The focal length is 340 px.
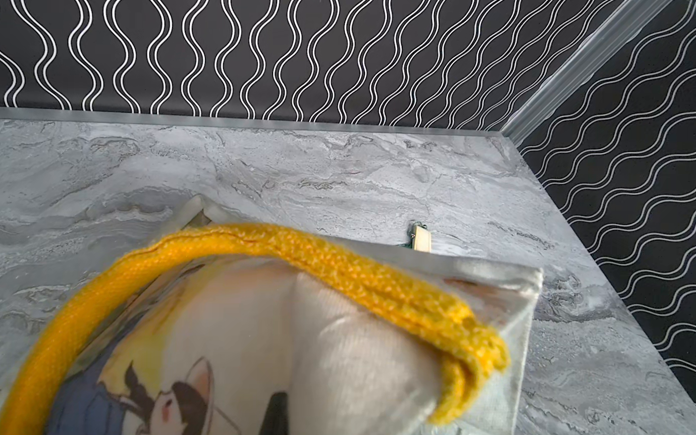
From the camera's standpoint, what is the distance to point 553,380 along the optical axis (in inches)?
18.23

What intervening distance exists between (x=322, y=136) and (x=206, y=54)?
196 mm

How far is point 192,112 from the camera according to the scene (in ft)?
1.514

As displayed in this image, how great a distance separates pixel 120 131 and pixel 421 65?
0.450 metres

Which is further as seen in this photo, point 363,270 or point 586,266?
point 586,266

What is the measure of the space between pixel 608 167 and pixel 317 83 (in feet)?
1.735

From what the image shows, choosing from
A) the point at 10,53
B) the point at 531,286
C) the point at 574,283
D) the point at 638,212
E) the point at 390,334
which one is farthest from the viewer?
the point at 638,212

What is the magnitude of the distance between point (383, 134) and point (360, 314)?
1.724ft

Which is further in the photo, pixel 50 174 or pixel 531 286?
pixel 50 174

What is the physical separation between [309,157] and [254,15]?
182 mm

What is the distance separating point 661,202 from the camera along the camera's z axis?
0.604 metres

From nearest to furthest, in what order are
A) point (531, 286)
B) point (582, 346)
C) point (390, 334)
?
point (390, 334), point (531, 286), point (582, 346)

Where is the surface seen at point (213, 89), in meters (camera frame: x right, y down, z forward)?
(-0.190, -0.167, 0.449)

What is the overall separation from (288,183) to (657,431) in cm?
55.0

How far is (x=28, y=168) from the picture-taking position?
313 mm

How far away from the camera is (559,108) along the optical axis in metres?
0.729

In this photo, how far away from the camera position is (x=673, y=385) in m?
0.545

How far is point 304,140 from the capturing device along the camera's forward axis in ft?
1.656

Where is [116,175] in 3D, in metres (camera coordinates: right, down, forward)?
(-0.265, -0.045, 0.350)

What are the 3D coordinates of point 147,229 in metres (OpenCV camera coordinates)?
(-0.217, 0.012, 0.336)

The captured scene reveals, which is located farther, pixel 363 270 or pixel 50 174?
pixel 50 174

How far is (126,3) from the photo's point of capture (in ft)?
1.088

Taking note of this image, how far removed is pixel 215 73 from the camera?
43.3 cm
